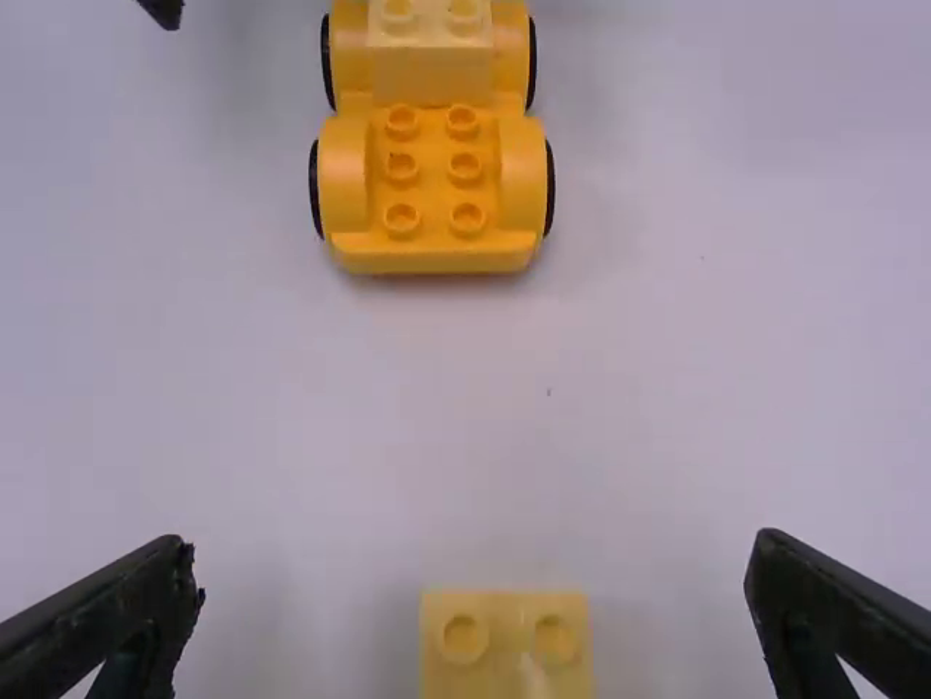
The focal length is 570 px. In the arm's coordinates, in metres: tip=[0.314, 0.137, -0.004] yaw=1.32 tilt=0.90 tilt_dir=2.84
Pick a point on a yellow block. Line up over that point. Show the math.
Yellow block: pixel (505, 641)
Going straight down, the gripper lands at: (462, 581)
Gap right in the image ≈ 0.007 m
Gap up in the image ≈ -0.012 m
Image right, in the arm's axes = (cos(yaw), sin(yaw)) = (cos(1.32), sin(1.32)) = (0.248, 0.969)
Image up, in the arm's axes = (-sin(yaw), cos(yaw)) = (-0.969, 0.248)
Move = gap right · image right + gap up · image up = 0.007 · (0.248, 0.969) + (-0.012) · (-0.969, 0.248) = (0.013, 0.004) m
Target = tip + move = (0.314, 0.137) + (0.013, 0.004) = (0.327, 0.141) m
Distance to move = √(0.013² + 0.004²) = 0.014 m
Lined up already (within 0.02 m)? 0.014 < 0.02, so yes
